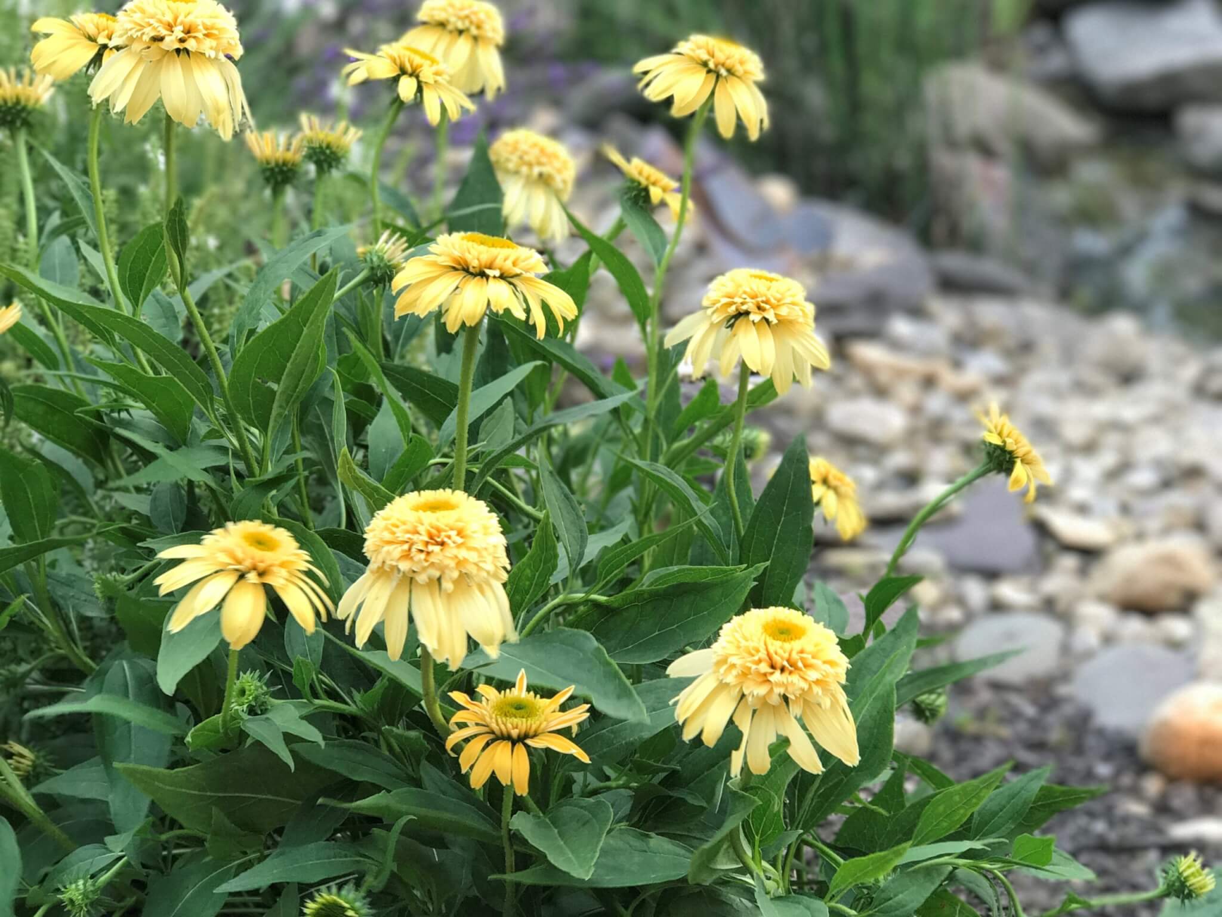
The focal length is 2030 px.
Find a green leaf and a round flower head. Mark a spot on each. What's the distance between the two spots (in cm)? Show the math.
Green leaf: pixel (233, 790), depth ≈ 86.7 cm
Round flower head: pixel (769, 689), depth ≈ 79.1 cm
Difference across the image ≈ 22.9 cm
Depth difference = 86.7 - 79.1 = 7.6 cm
Distance = √(difference across the image² + depth difference²) = √(22.9² + 7.6²) = 24.1 cm
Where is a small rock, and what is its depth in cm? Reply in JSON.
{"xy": [1155, 574], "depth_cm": 209.1}
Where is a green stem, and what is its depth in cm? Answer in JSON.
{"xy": [736, 446], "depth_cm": 91.3}
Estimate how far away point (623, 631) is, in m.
0.883
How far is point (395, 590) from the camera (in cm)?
76.9
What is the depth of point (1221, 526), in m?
2.270
